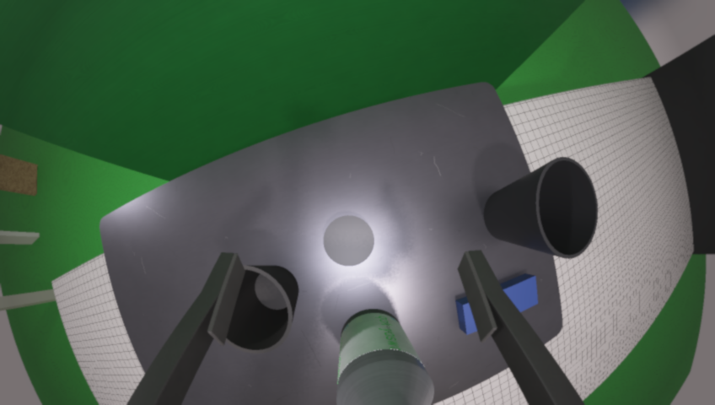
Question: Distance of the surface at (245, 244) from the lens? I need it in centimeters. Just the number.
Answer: 25.8

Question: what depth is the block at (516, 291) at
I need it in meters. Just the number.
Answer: 0.241

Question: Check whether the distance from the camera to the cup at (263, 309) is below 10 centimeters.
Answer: No.

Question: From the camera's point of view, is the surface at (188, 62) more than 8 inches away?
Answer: Yes.

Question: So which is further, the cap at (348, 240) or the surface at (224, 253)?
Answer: cap at (348, 240)

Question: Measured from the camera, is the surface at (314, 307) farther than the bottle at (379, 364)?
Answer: Yes.

